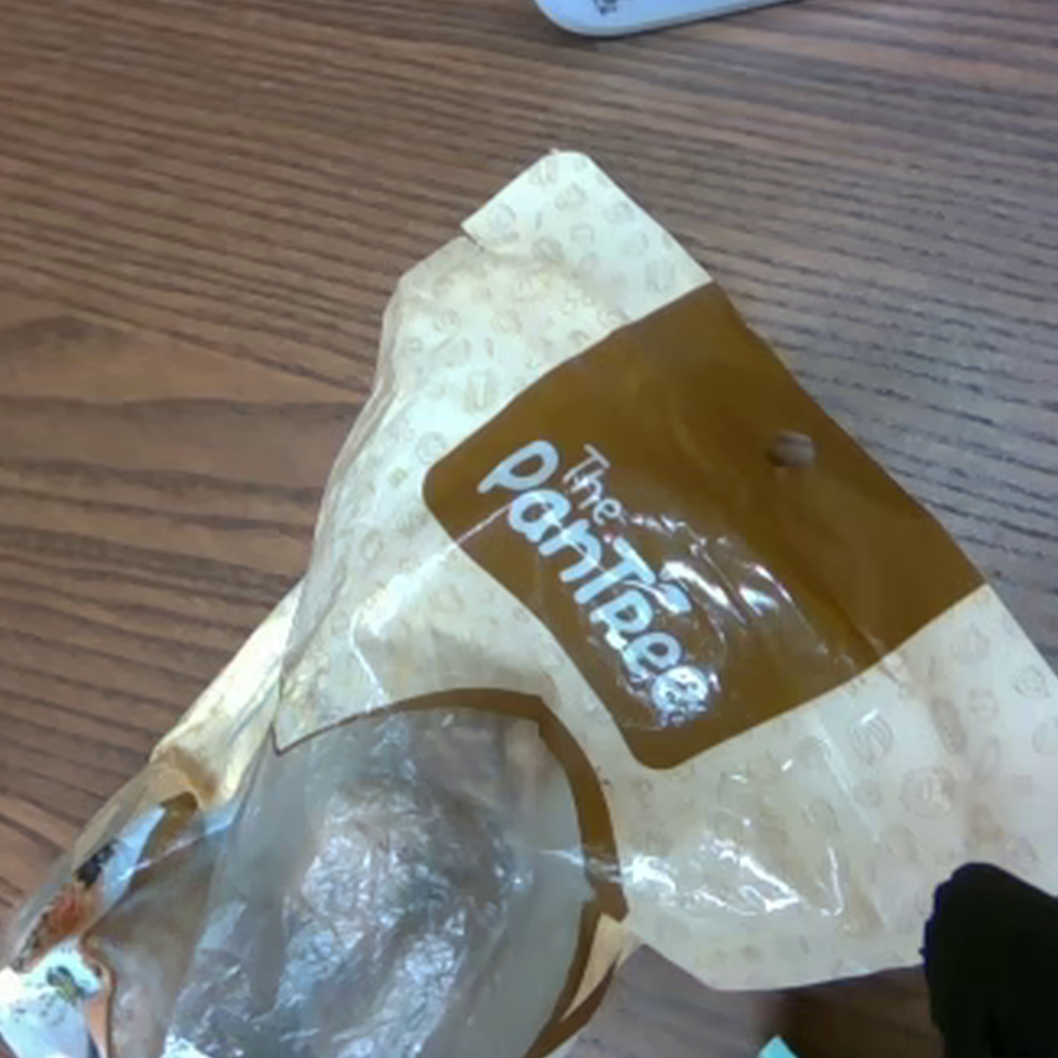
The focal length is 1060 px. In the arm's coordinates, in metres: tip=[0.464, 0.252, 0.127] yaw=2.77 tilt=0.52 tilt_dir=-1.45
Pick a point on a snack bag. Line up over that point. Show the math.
Snack bag: pixel (663, 598)
Spot straight below the gripper: (561, 748)
Gap right in the image ≈ 0.017 m
Gap up in the image ≈ 0.026 m
Image right, in the arm's axes = (cos(yaw), sin(yaw)) = (cos(2.77), sin(2.77)) = (-0.932, 0.363)
Image up, in the arm's axes = (-sin(yaw), cos(yaw)) = (-0.363, -0.932)
Move = gap right × image right + gap up × image up = 0.017 × (-0.932, 0.363) + 0.026 × (-0.363, -0.932) = (-0.025, -0.018) m
Target = tip + move = (0.464, 0.252) + (-0.025, -0.018) = (0.439, 0.234) m
Length of the move = √((-0.025)² + (-0.018)²) = 0.031 m
Lined up before the move (within 0.02 m)? 0.031 ≥ 0.02, so no
